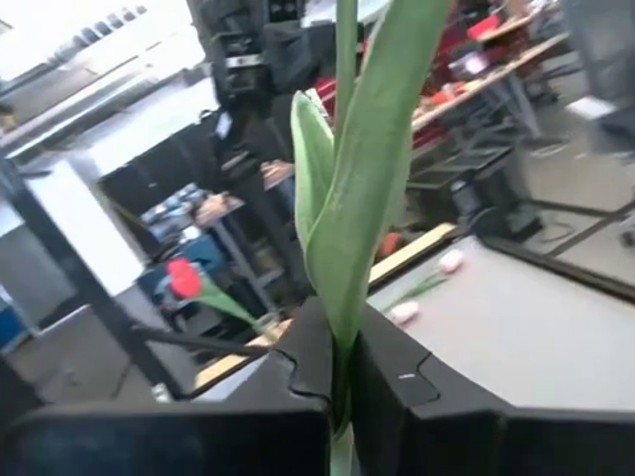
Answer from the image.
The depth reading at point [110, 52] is 13.8 feet.
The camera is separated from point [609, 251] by 6.6 feet.
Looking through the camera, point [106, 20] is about 11.7 feet away.
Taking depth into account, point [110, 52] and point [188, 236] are 8.6 feet apart.
